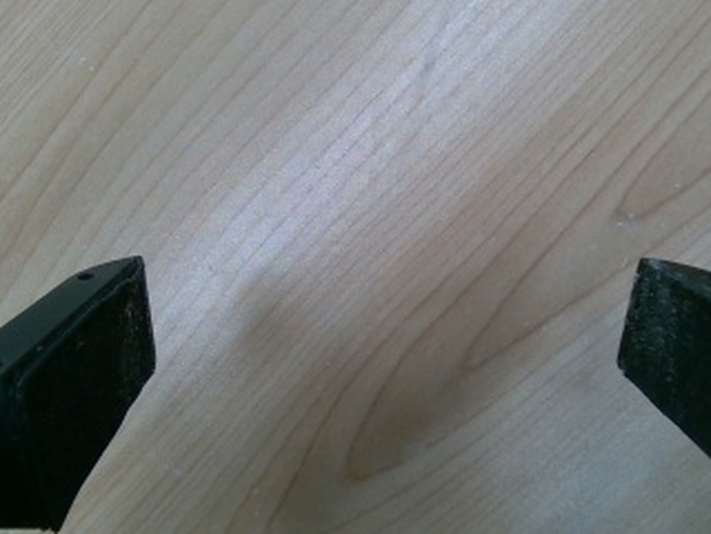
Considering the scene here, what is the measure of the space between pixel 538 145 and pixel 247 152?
72 mm

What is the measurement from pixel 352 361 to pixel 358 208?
0.126ft

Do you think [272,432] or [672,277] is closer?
[672,277]

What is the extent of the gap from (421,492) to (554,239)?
69mm

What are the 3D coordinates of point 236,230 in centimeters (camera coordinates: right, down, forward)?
(-3.1, -1.0, 12.4)

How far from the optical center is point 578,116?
4.58 inches

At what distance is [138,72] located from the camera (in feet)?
0.42

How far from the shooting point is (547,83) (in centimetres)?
11.7

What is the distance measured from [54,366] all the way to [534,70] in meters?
0.12

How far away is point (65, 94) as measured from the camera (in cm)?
12.9

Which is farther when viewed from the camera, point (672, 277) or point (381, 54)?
point (381, 54)

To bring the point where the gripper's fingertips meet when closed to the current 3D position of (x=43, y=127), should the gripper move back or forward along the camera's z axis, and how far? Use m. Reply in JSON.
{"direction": "forward", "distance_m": 0.018}

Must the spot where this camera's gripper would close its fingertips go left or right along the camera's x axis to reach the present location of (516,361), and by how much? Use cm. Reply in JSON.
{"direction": "right", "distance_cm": 3.3}

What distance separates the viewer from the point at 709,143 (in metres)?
0.11

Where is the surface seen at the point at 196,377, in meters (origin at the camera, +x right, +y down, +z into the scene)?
(-0.042, 0.029, 0.125)

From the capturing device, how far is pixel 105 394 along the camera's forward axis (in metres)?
0.07

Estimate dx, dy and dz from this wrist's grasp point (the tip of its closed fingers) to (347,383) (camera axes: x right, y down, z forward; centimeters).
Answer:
(-0.7, 2.7, 0.9)

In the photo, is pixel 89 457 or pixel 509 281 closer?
pixel 89 457

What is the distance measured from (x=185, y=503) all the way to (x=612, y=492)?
0.11 meters

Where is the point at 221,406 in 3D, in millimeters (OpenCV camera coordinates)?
(-35, 36, 124)

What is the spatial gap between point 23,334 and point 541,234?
0.346 feet

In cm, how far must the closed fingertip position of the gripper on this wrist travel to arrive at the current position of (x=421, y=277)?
1.3

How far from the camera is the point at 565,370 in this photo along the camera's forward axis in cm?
11.6

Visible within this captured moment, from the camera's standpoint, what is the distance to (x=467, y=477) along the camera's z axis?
0.385 ft

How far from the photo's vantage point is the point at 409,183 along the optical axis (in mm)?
120
